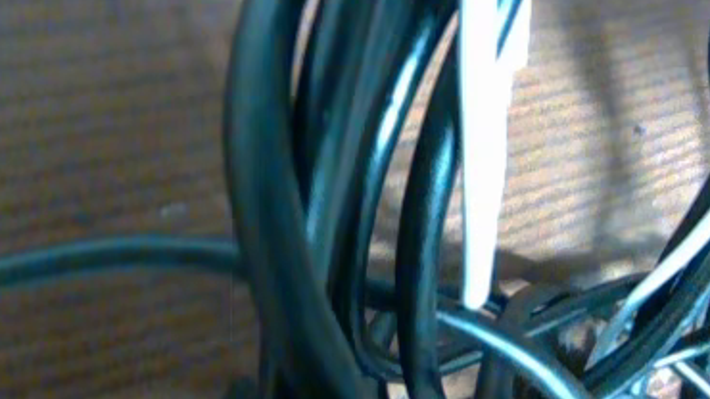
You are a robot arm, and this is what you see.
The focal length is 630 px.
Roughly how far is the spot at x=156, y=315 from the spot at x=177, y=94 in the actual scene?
3.6 cm
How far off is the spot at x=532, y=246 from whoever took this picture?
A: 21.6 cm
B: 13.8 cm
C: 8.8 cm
B: 13.8 cm
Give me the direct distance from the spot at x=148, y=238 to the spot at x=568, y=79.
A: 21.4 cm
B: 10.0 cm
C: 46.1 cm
B: 10.0 cm
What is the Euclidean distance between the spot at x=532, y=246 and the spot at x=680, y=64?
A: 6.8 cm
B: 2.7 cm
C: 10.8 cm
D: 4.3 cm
A: 6.8 cm
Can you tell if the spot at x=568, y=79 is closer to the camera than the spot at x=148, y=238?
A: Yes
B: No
B: No
